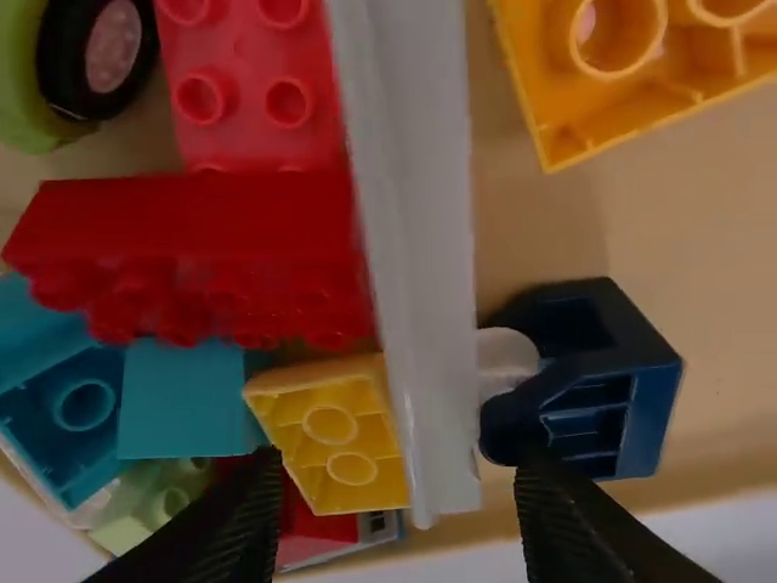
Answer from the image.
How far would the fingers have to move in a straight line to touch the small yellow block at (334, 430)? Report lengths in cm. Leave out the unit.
2.1

